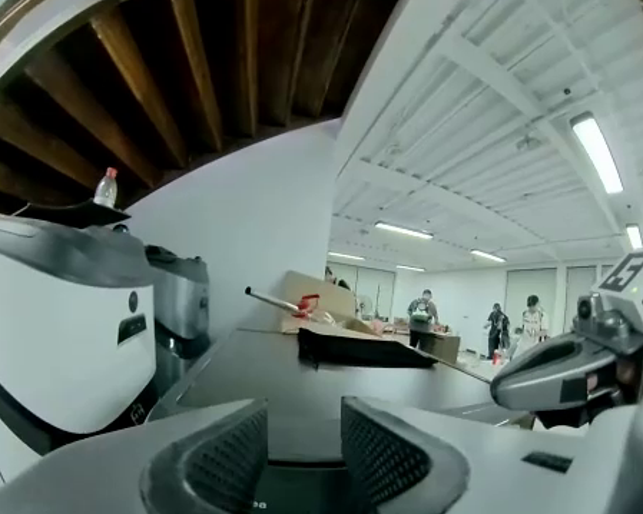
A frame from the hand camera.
The camera's distance to point (451, 321) is greater than its distance to point (469, 219) by 1.6 metres.
The distance from the camera to point (496, 269) is 4.6 metres.
The vector from point (255, 382) to point (496, 269) has a length of 6.2 metres.
The distance from the camera to point (480, 317) is 4.5 metres.
The camera sees point (345, 242) at a depth of 4.5 metres.
The z-distance from the camera to point (320, 377) is 0.3 metres.
